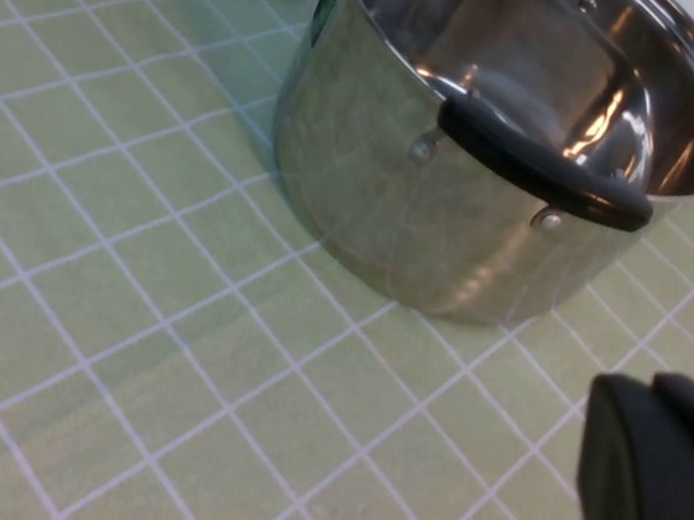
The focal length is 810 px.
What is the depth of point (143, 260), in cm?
38.4
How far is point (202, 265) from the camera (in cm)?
39.5
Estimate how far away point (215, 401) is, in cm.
35.5
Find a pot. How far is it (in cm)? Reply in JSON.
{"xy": [502, 102], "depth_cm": 53.4}
